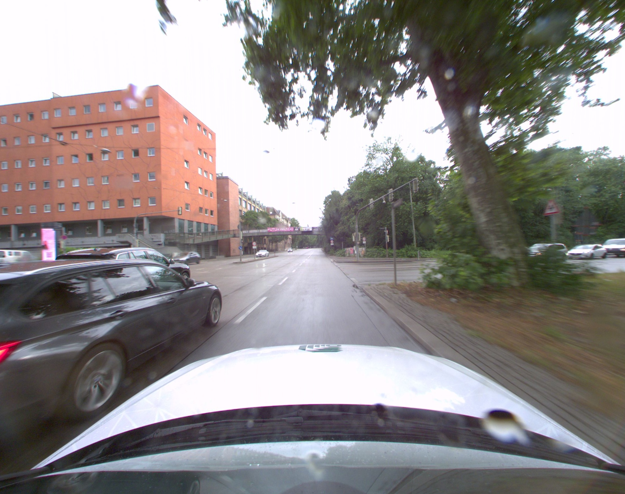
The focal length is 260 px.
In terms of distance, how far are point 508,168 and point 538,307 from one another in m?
5.21

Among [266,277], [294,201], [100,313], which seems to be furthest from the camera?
[294,201]

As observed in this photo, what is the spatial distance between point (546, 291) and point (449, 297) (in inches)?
104

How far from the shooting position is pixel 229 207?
6429 cm

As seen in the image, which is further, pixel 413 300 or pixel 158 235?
pixel 158 235

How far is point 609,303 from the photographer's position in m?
5.87

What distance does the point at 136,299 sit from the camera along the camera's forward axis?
312 centimetres

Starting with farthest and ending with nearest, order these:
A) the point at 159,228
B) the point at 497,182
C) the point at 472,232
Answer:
the point at 159,228
the point at 472,232
the point at 497,182

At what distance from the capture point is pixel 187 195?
158ft

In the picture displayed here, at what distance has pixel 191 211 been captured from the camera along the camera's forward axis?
49.4 meters

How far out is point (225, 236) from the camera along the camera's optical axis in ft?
181

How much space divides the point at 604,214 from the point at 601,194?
15.1 feet

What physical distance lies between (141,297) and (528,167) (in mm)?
10234

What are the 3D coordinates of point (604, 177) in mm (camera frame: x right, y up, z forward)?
(55163, 13050, 48348)

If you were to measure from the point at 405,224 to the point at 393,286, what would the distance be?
101 feet

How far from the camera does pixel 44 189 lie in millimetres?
44804

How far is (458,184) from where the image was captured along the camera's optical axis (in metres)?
10.1

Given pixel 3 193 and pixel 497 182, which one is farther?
pixel 3 193

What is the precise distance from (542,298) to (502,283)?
0.88 m

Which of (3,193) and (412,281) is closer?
(412,281)

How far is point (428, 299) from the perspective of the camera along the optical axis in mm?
6770

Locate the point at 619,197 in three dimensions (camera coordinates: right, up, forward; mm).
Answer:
(54862, 8801, 45675)

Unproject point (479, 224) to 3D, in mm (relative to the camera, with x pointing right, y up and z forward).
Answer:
(5266, 709, 8147)
